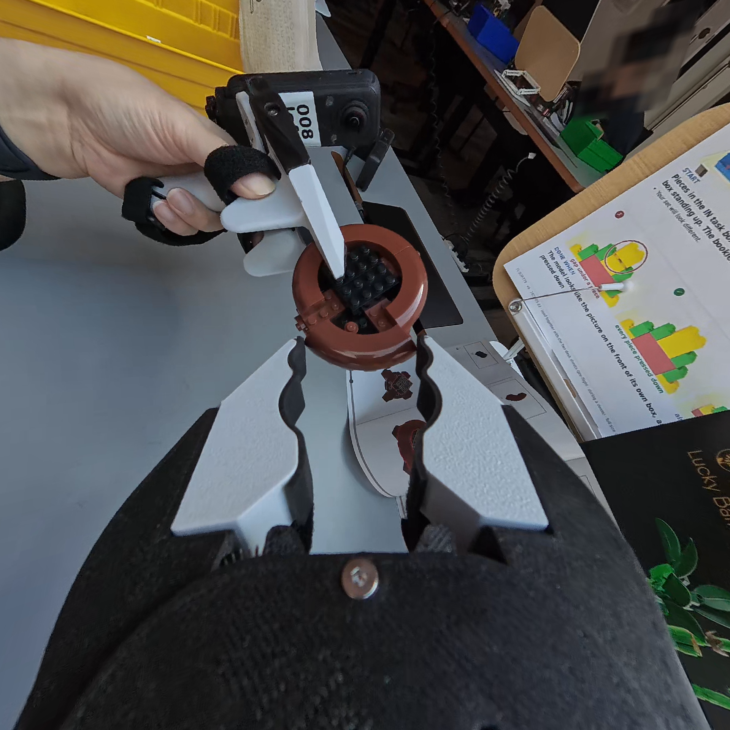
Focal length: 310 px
**Question:** is the round brown pot located at (360,300) closer than 70 millimetres to the camera
A: No B: Yes
**Answer:** A: No

**Question:** Distance of the point at (448,198) from the lens?
A: 3532 millimetres B: 2423 millimetres C: 1662 millimetres D: 1140 millimetres
**Answer:** B: 2423 millimetres

**Question:** For the point at (170,107) and the point at (495,29), whose distance to the camera is larger?
A: the point at (170,107) B: the point at (495,29)
**Answer:** B: the point at (495,29)

